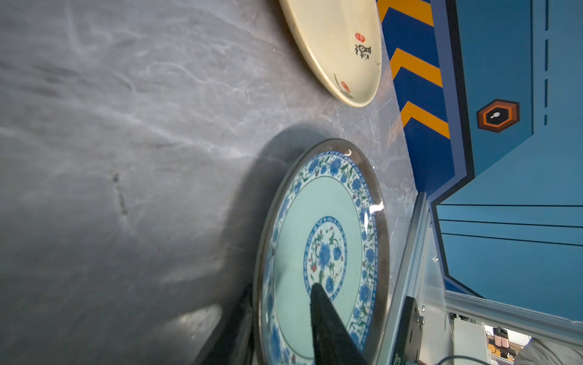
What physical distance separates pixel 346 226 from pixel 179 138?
0.133 metres

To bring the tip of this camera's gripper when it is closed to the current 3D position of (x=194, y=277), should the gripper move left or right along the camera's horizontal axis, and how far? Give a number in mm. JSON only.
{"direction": "left", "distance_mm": 35}

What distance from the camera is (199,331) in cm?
8.0

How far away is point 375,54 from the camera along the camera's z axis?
201 millimetres

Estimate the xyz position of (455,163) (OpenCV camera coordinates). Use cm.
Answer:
(30.4, -2.6, 36.2)

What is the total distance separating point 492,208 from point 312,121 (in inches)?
16.74

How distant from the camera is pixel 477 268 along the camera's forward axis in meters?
0.438

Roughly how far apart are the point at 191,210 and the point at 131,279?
2.7 cm

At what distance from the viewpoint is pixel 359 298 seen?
165mm

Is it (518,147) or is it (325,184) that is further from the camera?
(518,147)

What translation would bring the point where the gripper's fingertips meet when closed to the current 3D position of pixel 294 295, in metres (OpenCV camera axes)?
(0.007, 0.010, 0.021)

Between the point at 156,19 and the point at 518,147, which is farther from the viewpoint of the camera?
the point at 518,147

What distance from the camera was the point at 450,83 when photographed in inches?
12.29

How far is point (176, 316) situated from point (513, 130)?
0.453 m

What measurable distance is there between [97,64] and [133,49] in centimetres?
1.3

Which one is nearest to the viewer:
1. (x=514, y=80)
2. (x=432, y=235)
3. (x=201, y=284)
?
(x=201, y=284)

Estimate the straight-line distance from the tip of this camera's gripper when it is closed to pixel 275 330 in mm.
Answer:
20

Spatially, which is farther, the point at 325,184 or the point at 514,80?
the point at 514,80

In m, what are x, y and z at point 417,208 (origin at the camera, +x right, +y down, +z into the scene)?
(0.251, 0.052, 0.384)

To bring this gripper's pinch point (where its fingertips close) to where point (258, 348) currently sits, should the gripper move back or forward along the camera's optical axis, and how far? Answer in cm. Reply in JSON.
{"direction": "back", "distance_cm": 1.7}

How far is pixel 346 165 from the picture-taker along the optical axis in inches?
6.06

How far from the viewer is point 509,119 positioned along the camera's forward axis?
296 millimetres

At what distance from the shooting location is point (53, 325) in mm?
54

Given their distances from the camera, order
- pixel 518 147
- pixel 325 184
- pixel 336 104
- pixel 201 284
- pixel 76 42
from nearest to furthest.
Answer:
1. pixel 76 42
2. pixel 201 284
3. pixel 325 184
4. pixel 336 104
5. pixel 518 147

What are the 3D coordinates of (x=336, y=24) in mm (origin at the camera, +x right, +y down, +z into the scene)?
(45, -123, 174)

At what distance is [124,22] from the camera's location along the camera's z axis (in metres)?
0.069

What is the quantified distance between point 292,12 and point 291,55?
27 millimetres
